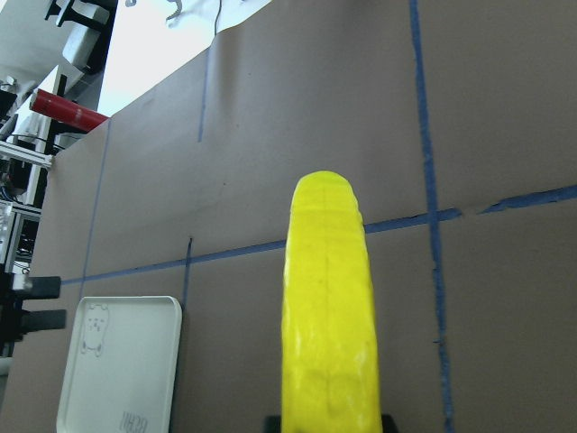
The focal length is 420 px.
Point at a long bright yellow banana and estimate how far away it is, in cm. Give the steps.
Position in the image: (326, 306)
Edge pixels: (283, 301), (373, 301)
Apparent size = 373 − 283 = 90 px
Physical size ≈ 2.7 cm
Distance from the camera = focal length × physical size / apparent size = 420 × 2.7 / 90 = 12.6 cm
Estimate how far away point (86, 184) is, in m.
1.05
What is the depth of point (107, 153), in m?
1.00
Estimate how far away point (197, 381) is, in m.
0.57
